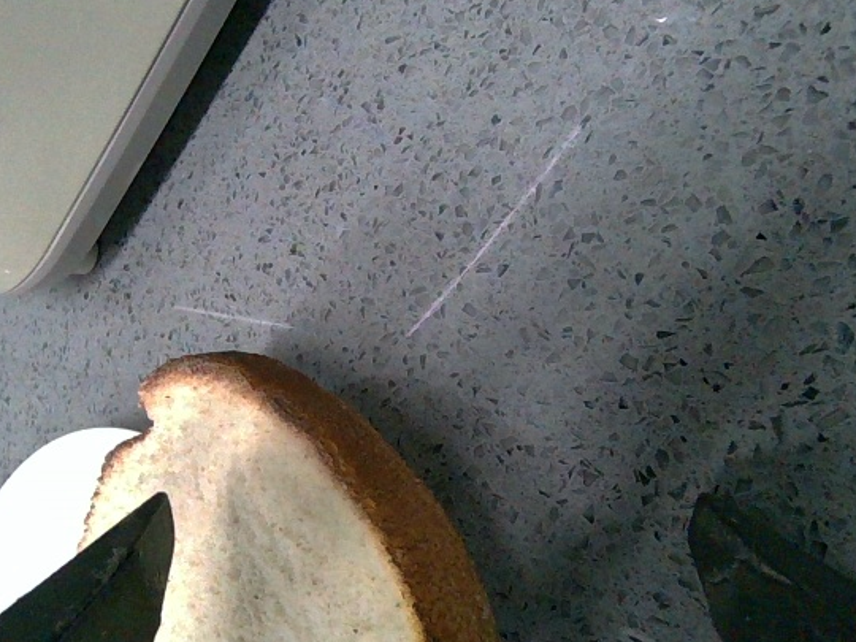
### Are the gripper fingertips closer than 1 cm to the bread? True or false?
false

